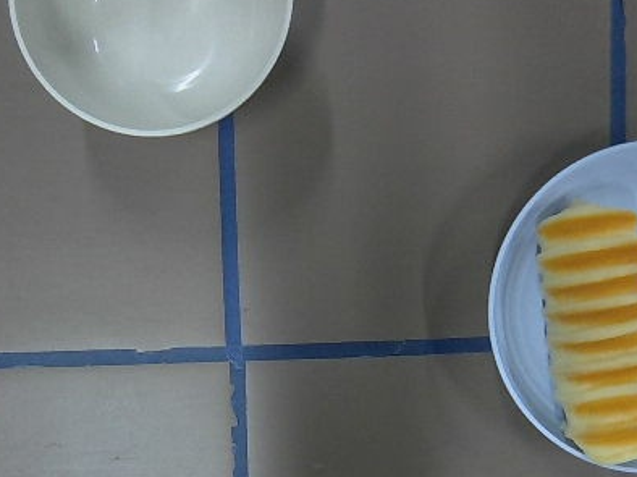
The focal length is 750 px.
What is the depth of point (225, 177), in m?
0.470
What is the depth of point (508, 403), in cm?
47.8
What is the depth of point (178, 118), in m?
0.437
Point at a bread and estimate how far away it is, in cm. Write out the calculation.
Location: (613, 382)
Endpoints: (584, 205), (627, 461)
Apparent size = √((627 − 584)² + (461 − 205)²) = 260 px
Physical size ≈ 15.0 cm
Depth = focal length × physical size ÷ apparent size = 750 × 15.0 ÷ 260 = 43.3 cm
